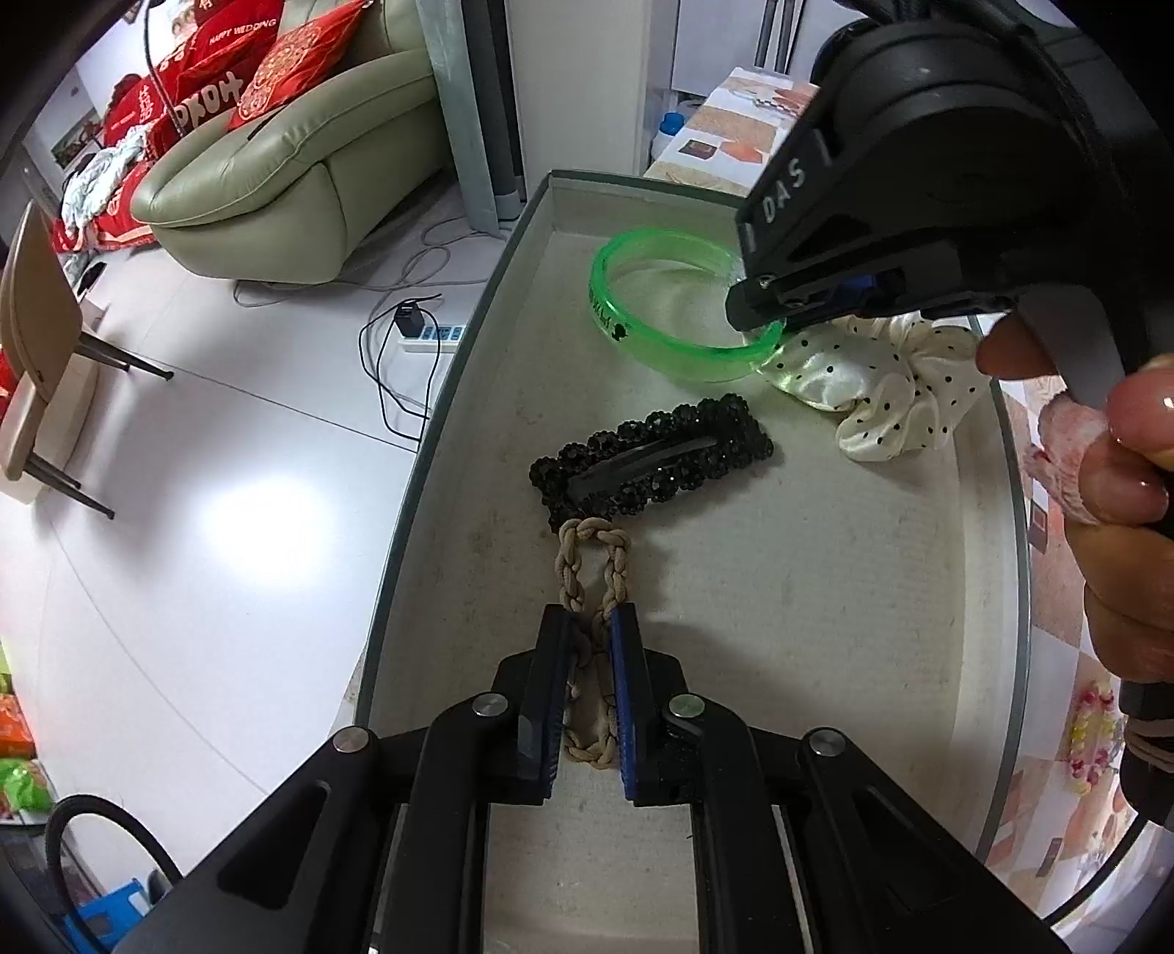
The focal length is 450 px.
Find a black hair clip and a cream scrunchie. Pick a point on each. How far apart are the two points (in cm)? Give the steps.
Black hair clip: pixel (650, 459), depth ~ 14.2 cm
Cream scrunchie: pixel (907, 379), depth ~ 12.6 cm
Offset in the image plane ~ 9.6 cm
Depth offset = 14.2 - 12.6 = 1.6 cm
Straight-line distance = sqrt(offset in the image plane**2 + depth offset**2) = sqrt(9.6**2 + 1.6**2) = 9.7 cm
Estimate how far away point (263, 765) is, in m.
0.588
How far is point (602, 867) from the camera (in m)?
0.107
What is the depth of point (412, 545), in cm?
11.3
